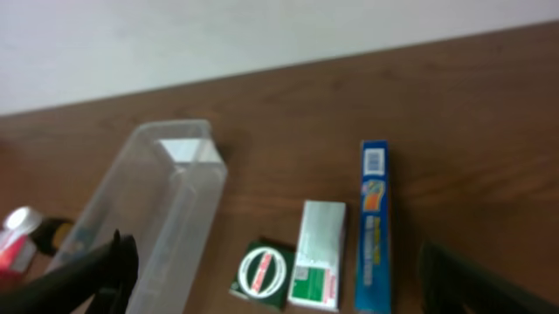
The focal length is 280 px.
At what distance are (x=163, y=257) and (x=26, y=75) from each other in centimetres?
67.4

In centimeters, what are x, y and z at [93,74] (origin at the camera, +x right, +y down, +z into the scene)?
(-43.1, -19.0, 65.8)

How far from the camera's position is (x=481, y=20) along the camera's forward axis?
50.0cm

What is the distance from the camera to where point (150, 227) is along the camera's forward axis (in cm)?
43.3

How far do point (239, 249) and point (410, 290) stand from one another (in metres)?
0.206

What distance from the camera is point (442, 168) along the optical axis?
1.222 feet

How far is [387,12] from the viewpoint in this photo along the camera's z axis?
1.650 feet

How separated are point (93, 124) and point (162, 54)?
9.40 inches

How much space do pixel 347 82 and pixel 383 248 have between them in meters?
0.363

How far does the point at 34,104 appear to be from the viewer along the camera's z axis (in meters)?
0.752

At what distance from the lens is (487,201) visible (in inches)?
13.09

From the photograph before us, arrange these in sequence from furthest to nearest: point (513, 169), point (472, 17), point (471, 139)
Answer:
point (472, 17) > point (471, 139) > point (513, 169)

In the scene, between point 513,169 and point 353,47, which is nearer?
point 513,169

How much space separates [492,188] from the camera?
1.115 feet

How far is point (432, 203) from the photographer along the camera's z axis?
348 mm

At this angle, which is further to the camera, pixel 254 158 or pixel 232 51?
pixel 232 51

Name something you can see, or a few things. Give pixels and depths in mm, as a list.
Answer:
- white wall (263, 36): 555 mm

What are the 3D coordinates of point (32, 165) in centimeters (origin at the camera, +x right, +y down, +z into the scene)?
(-53.3, 2.1, 61.2)
